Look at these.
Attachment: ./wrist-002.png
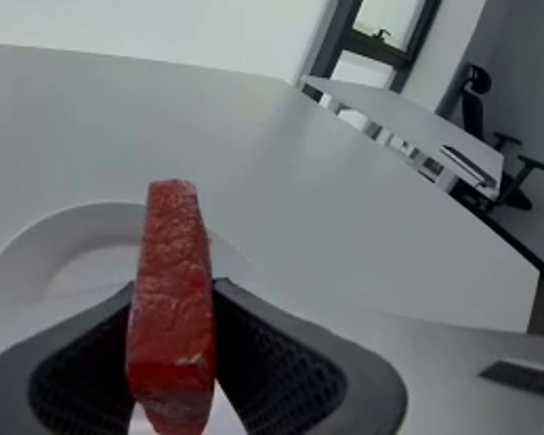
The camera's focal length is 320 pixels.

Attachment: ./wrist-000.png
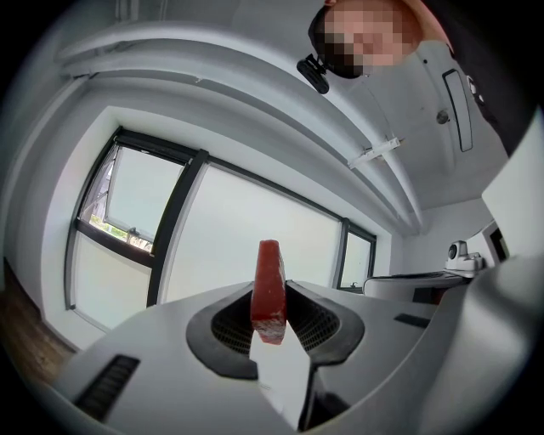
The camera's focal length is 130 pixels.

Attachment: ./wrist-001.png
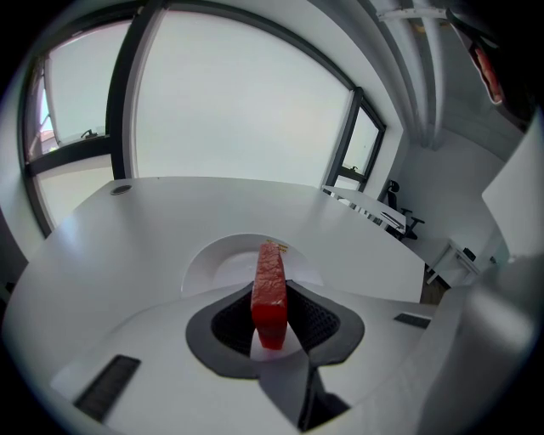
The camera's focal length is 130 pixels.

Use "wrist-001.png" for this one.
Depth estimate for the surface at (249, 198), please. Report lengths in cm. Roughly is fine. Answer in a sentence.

The depth of the surface at (249, 198) is 37 centimetres.

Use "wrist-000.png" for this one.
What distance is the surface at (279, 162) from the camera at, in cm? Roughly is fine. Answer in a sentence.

The estimated depth of the surface at (279, 162) from the camera is 82 centimetres.

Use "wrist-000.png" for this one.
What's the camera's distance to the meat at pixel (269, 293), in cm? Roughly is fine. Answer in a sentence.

Looking through the camera, the meat at pixel (269, 293) is about 7 centimetres away.

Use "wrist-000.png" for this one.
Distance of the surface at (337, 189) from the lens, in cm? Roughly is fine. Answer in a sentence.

The camera sees the surface at (337, 189) at a depth of 102 centimetres.

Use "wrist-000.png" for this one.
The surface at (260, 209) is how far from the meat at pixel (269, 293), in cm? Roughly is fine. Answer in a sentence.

As the crow flies, the meat at pixel (269, 293) to the surface at (260, 209) is 101 centimetres.

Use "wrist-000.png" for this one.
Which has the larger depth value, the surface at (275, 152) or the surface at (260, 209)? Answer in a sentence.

Ranking the surface at (275, 152) and the surface at (260, 209) by depth, the farther comes out as the surface at (260, 209).

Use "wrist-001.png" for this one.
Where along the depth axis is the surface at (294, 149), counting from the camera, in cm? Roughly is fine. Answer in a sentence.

The surface at (294, 149) lies at roughly 92 centimetres from the camera.

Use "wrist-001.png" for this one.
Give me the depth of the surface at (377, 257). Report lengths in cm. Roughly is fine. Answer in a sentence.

The surface at (377, 257) has a depth from the camera of 26 centimetres.

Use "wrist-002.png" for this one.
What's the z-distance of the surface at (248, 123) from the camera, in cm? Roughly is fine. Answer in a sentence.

Along the camera's viewing axis, the surface at (248, 123) is 44 centimetres out.

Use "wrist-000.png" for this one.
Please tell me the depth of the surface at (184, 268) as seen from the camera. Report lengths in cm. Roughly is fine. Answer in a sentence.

Looking through the camera, the surface at (184, 268) is about 77 centimetres away.

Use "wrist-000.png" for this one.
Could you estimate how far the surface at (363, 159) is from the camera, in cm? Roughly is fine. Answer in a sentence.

The distance between the lens and the surface at (363, 159) is 78 centimetres.

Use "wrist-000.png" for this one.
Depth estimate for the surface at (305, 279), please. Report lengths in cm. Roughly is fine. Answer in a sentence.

The estimated depth of the surface at (305, 279) from the camera is 117 centimetres.

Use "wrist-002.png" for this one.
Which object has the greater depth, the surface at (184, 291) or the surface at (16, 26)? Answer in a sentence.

For the surface at (184, 291) versus the surface at (16, 26), the deeper object is the surface at (16, 26).

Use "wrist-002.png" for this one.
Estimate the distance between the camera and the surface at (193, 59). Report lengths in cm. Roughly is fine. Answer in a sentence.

Relative to the camera, the surface at (193, 59) sits at a depth of 91 centimetres.

